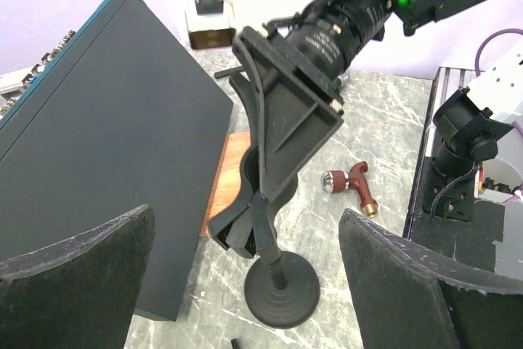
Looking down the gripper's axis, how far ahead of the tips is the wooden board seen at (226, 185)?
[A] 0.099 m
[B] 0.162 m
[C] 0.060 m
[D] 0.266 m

D

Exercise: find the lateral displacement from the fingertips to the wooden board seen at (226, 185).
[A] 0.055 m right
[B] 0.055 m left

B

